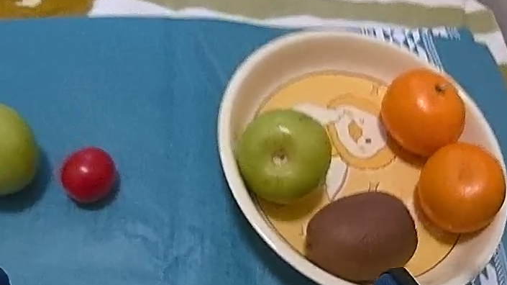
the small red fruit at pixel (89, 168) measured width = 0.032 m
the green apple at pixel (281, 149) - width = 0.050 m
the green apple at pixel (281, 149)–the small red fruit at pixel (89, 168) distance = 0.105 m
